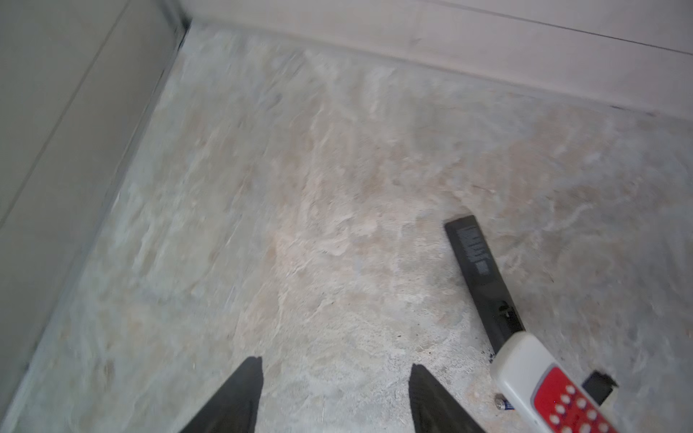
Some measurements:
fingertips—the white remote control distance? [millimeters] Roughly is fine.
About 200 millimeters.
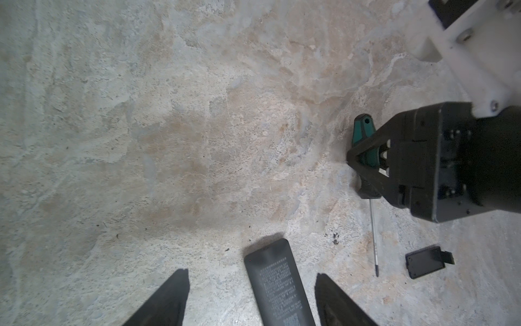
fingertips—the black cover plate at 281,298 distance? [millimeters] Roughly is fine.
About 90 millimeters.
